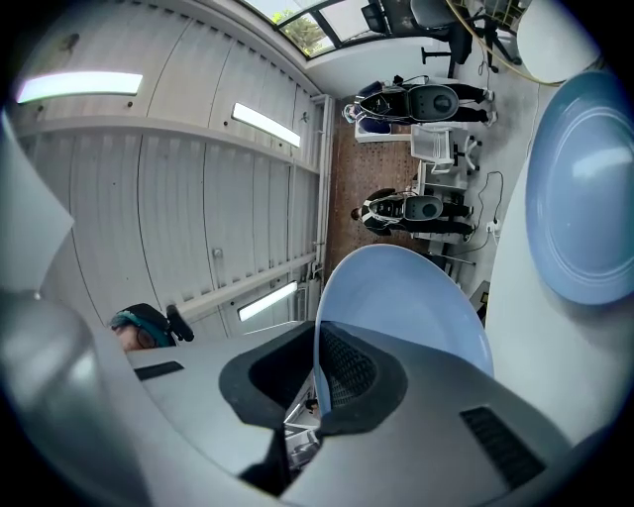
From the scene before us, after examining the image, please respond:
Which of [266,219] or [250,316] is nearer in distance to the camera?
[250,316]

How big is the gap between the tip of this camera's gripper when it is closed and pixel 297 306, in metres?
3.379

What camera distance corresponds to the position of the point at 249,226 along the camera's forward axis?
2.049 m

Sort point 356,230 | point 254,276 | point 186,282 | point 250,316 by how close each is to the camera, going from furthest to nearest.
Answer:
point 356,230
point 254,276
point 250,316
point 186,282

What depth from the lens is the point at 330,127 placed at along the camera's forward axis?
8.645ft

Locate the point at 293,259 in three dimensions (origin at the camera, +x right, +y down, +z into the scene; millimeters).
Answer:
(-519, 276, 3023)

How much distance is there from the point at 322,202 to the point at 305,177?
2.010 ft

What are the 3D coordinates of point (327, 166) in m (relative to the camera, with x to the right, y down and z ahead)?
(0.170, -1.633, 2.857)

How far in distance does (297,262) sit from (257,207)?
1.367m

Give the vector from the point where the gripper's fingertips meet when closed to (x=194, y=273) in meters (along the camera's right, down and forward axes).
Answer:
(-1.462, 0.271, 1.351)

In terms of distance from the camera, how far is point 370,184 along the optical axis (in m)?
2.718

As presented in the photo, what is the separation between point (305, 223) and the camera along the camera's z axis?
3201 mm

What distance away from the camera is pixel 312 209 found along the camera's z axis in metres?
3.316

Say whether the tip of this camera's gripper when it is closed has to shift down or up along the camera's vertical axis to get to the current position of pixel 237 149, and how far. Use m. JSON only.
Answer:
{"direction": "up", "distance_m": 1.302}

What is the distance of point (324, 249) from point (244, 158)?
2314mm

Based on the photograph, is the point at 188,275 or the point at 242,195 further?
the point at 242,195

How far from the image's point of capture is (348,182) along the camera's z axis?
294.2 centimetres

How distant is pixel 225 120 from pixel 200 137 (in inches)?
19.19

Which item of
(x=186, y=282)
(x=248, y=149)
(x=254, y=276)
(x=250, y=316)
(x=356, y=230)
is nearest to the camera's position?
(x=186, y=282)

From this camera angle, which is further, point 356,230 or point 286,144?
point 356,230

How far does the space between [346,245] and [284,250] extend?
130.3 centimetres

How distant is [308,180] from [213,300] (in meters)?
2.711

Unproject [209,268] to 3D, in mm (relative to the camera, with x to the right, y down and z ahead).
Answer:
(-1369, 281, 1620)

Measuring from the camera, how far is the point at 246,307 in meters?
1.793

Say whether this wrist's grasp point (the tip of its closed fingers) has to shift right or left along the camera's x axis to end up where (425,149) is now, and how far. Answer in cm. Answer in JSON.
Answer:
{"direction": "right", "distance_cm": 125.9}

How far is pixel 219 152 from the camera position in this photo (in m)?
1.429

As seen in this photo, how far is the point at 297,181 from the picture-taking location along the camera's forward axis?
2708mm
